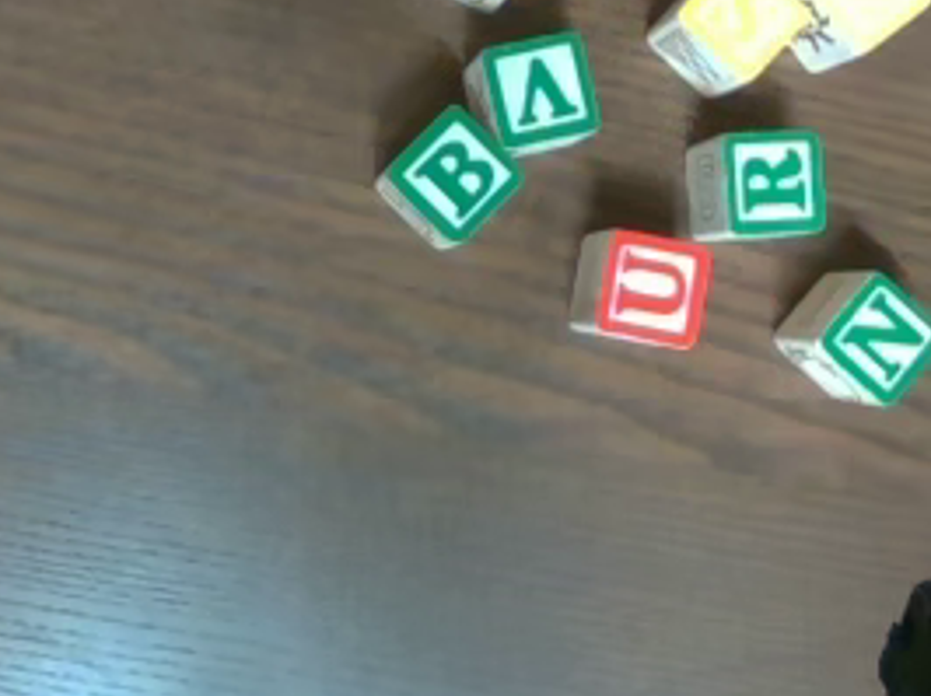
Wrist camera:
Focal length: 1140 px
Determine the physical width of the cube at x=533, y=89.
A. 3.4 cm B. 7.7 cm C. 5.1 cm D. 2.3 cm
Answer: A. 3.4 cm
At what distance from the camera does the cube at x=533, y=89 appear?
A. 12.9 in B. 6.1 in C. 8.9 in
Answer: A. 12.9 in
